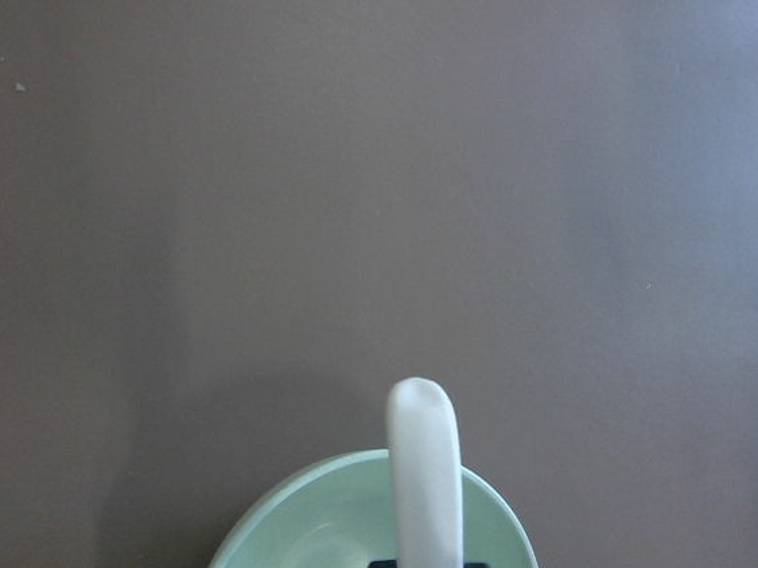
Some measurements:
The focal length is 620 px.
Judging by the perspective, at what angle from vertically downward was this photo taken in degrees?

21°.

